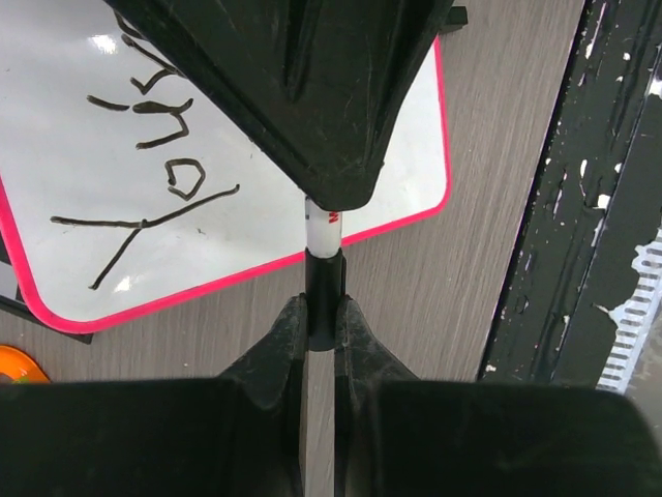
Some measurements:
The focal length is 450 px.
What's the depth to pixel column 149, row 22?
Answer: The range from the camera to pixel column 149, row 22 is 0.064 m.
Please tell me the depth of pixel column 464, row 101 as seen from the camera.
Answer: Pixel column 464, row 101 appears at a camera distance of 0.373 m.
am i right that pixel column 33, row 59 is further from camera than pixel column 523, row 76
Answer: No.
